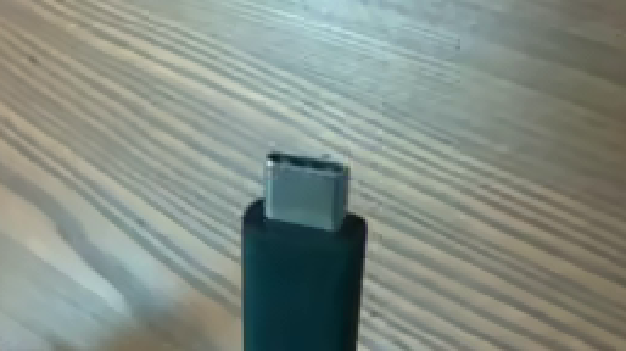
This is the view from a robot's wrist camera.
(1) Check whether the distance from the camera to pixel (x=174, y=137) exceeds 200 mm. True or false?
Solution: true
(2) Where along the depth axis is pixel (x=76, y=269), counting from the camera (mm)? No need to be exact. Leave out the unit.
Solution: 429
(3) Pixel (x=515, y=166) vs pixel (x=42, y=15): is the first one farther from the camera? True or false?
Solution: false
(4) What's the depth of pixel (x=256, y=149) in this frame (mm)? No need to be exact. Leave out the unit.
Solution: 379
(5) What's the 3D distance pixel (x=42, y=15) to pixel (x=515, y=166) (mm)? No need to be exact. Leave out the unit.
Solution: 286
(6) I'd like the distance from the camera to pixel (x=405, y=169). [mm] No need to be exact. Leave out the unit.
Solution: 343
(7) I need to know: is pixel (x=600, y=57) over 100 mm from the camera? True or false?
Solution: true
